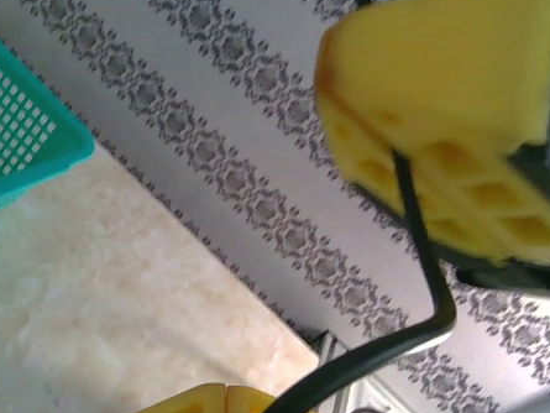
straight-line distance point 84,271 to point 372,391 (mm) ... 450
point 354,241 to point 373,271 dist (mm) ... 50
estimated depth of point 373,271 (mm) ... 684
point 354,241 distance to camera (mm) ... 679
point 84,271 vs point 372,391 nearer camera ... point 84,271
depth at point 313,298 (mm) ... 721
point-to-point distance point 271,119–point 247,129 (mm) ... 36
point 247,129 distance from viewpoint (mm) ... 669
